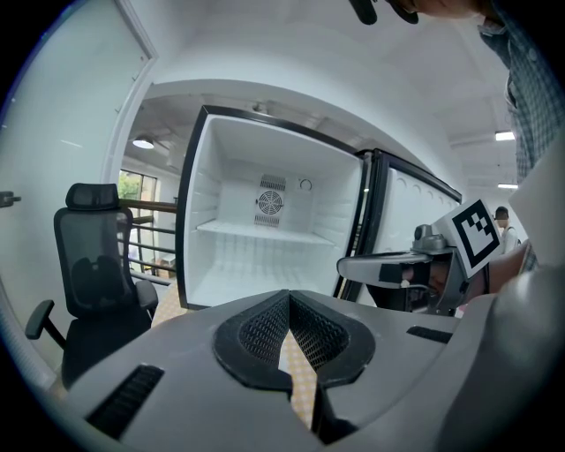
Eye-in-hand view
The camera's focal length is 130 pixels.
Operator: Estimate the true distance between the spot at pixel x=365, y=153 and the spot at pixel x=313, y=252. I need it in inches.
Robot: The distance is about 13.9 inches.
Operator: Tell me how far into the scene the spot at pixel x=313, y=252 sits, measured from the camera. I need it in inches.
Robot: Maybe 18.4 inches.
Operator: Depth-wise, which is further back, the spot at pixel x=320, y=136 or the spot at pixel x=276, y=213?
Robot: Probably the spot at pixel x=276, y=213.
